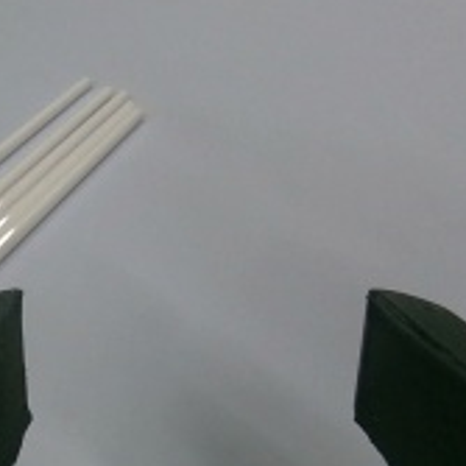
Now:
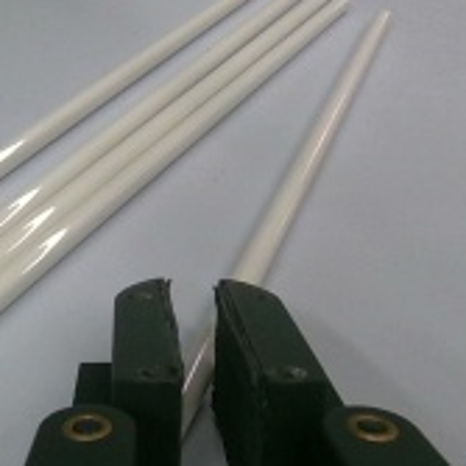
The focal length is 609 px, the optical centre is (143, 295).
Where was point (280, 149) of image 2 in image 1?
[71, 230]
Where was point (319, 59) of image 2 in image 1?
[108, 155]
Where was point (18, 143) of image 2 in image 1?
out of view
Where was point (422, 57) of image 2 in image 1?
[184, 146]
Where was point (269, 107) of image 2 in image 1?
[66, 197]
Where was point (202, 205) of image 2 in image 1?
[11, 278]
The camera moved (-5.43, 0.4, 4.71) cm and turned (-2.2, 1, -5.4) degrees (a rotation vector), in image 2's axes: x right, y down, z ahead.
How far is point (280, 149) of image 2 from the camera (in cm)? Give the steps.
Same point in image 1: (71, 230)
Lens distortion: small
Without the rotation = (71, 230) rotated by (2.2, -1, 5.4) degrees = (67, 199)
Shift in x = 67 - 280 = -213 px
Pixels from centre = 67 - 143 = -76 px
Depth = (focal length * move right - pixels from centre * move ahead) / shift = (609 * (-5.43) - (-76) * 4.71) / (-213) = (-3306.87 - (-357.96)) / (-213) = -2948.91 / (-213) = 13.8 cm
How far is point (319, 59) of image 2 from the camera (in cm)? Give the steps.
Same point in image 1: (108, 155)
Lens distortion: small
Without the rotation = (108, 155) rotated by (2.2, -1, 5.4) degrees = (112, 127)
Shift in x = 112 - 319 = -207 px
Pixels from centre = 112 - 143 = -31 px
Depth = (focal length * move right - pixels from centre * move ahead) / shift = (609 * (-5.43) - (-31) * 4.71) / (-207) = (-3306.87 - (-146.01)) / (-207) = -3160.86 / (-207) = 15.3 cm
